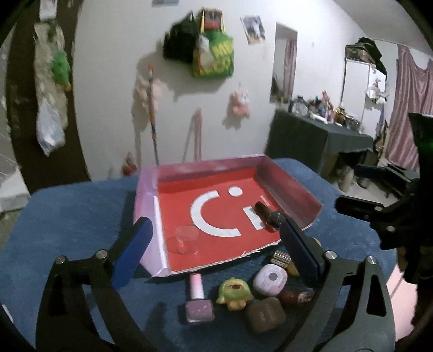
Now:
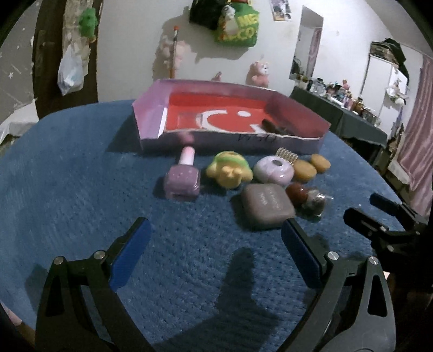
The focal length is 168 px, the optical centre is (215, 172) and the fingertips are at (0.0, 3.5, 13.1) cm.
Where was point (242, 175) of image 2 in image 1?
[245, 303]
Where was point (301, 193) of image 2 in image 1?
[292, 298]
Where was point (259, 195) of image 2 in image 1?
[259, 314]
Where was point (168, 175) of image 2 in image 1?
[188, 311]
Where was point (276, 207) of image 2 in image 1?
[272, 319]
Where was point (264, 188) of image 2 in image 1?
[263, 305]
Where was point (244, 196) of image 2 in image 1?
[248, 316]
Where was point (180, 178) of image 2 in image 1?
[198, 315]
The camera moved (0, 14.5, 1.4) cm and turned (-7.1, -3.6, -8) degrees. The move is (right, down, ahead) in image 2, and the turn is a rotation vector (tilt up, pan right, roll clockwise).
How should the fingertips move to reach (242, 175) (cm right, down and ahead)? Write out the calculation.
Same point in image 1: (245, 303)
Lens distortion: too large to triangulate
Depth ≈ 16.7 cm
Right of the camera = (x - centre x) × depth / focal length = (242 - 215) × 16.7 / 168 = 2.7 cm
Down from the camera = (y - centre y) × depth / focal length = (175 - 172) × 16.7 / 168 = 0.3 cm
Offset = (right, down, depth) - fingertips = (2.7, 0.3, 16.7) - (0.0, 3.5, 13.1) = (2.7, -3.2, 3.6) cm
Between the fingers? no
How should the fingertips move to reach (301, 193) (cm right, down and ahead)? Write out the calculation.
Same point in image 1: (292, 298)
Lens distortion: too large to triangulate
Depth ≈ 16.1 cm
Right of the camera ≈ 9.2 cm
Down from the camera ≈ 2.2 cm
Offset = (right, down, depth) - fingertips = (9.2, 2.2, 16.1) - (0.0, 3.5, 13.1) = (9.2, -1.3, 3.0) cm
Between the fingers? no
